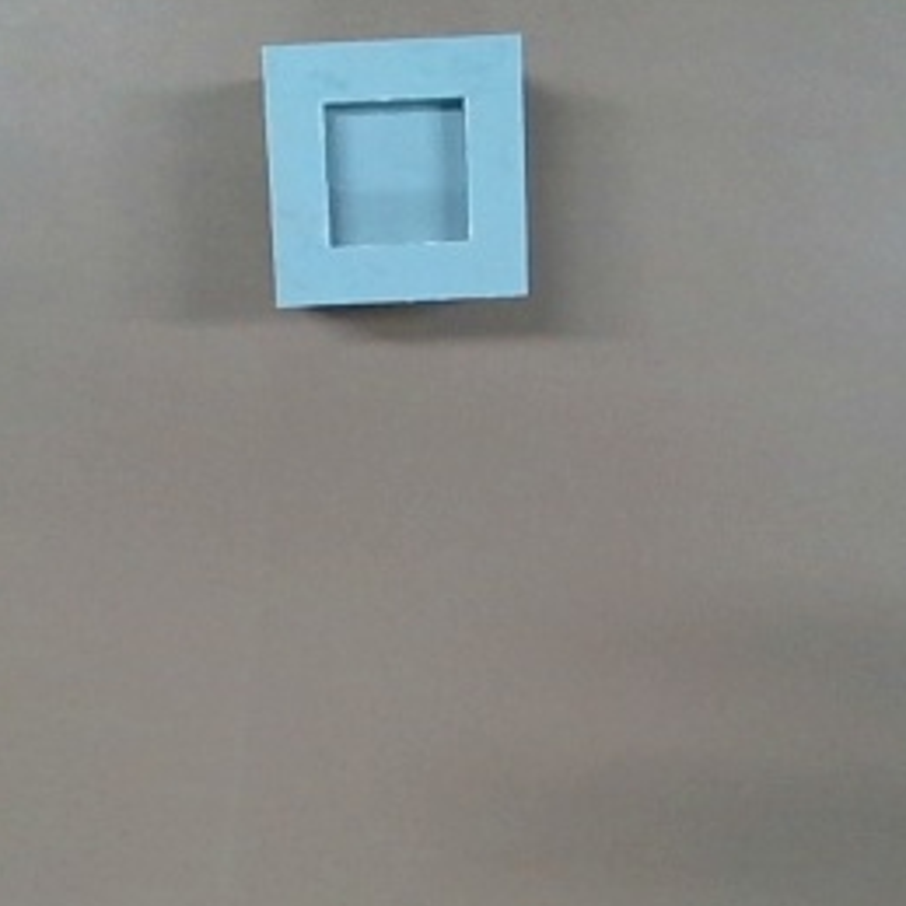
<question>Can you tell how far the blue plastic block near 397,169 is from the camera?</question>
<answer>48.5 cm</answer>
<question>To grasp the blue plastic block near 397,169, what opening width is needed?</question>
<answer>8.8 cm</answer>
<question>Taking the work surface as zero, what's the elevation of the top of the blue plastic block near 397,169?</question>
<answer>7.9 cm</answer>
